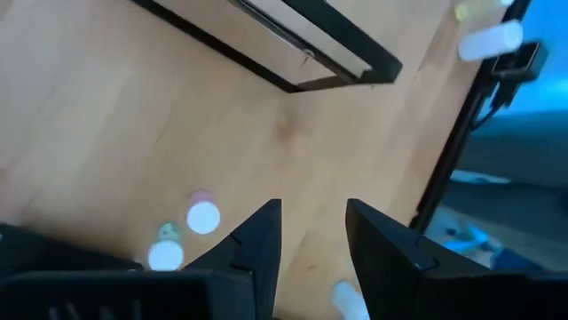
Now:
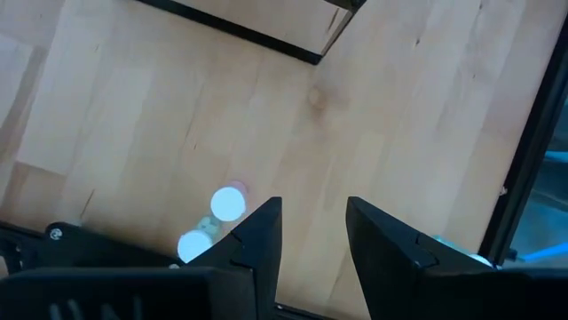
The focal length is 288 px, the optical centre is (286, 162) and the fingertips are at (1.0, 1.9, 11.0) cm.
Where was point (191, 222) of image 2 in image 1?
[152, 228]
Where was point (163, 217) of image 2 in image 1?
[120, 221]
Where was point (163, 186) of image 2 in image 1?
[124, 190]
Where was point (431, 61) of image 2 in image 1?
[380, 106]
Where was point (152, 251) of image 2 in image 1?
[108, 255]
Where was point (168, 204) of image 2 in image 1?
[127, 209]
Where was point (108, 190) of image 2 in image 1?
[59, 190]
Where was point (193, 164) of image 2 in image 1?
[160, 172]
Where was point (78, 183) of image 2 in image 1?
[22, 180]
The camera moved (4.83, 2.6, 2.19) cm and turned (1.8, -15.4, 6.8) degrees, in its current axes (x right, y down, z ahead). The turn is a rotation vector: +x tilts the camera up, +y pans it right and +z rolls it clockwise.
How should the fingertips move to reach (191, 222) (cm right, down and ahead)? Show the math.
Same point in image 1: (152, 228)
Lens distortion: small
Without the rotation = (152, 228) rotated by (-1.8, 15.4, -6.8) degrees = (245, 242)
Shift in x = 245 - 191 = 54 px
Pixels from centre = 245 - 286 = -41 px
Depth = (focal length * move right - pixels from centre * move ahead) / shift = (288 * 4.83 - (-41) * 2.19) / 54 = (1391.04 - (-89.79)) / 54 = 1480.83 / 54 = 27.4 cm
Right of the camera = (x - centre x) * depth / focal length = (191 - 286) * 27.4 / 288 = -9.0 cm
Down from the camera = (y - centre y) * depth / focal length = (222 - 162) * 27.4 / 288 = 5.7 cm
From the fingertips = (right, down, depth) - fingertips = (-9.0, 5.7, 27.4) - (1.0, 1.9, 11.0) = (-10.0, 3.8, 16.4) cm
If I closed now, would that point be between the fingertips? no
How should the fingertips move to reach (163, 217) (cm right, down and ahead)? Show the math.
Same point in image 1: (120, 221)
Lens distortion: small
Without the rotation = (120, 221) rotated by (-1.8, 15.4, -6.8) degrees = (218, 237)
Shift in x = 218 - 163 = 55 px
Pixels from centre = 218 - 286 = -68 px
Depth = (focal length * move right - pixels from centre * move ahead) / shift = (288 * 4.83 - (-68) * 2.19) / 55 = (1391.04 - (-148.92)) / 55 = 1539.96 / 55 = 28.0 cm
Right of the camera = (x - centre x) * depth / focal length = (163 - 286) * 28.0 / 288 = -12.0 cm
Down from the camera = (y - centre y) * depth / focal length = (217 - 162) * 28.0 / 288 = 5.3 cm
From the fingertips = (right, down, depth) - fingertips = (-12.0, 5.3, 28.0) - (1.0, 1.9, 11.0) = (-13.0, 3.4, 17.0) cm
If I closed now, would that point be between the fingertips? no
